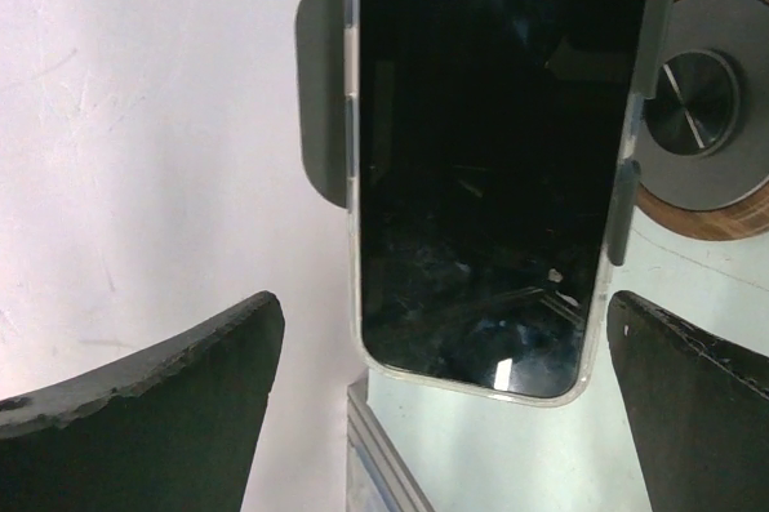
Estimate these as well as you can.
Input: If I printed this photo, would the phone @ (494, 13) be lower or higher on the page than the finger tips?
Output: higher
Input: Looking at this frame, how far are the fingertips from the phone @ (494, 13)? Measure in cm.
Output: 7.5cm
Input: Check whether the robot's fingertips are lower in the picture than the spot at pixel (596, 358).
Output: no
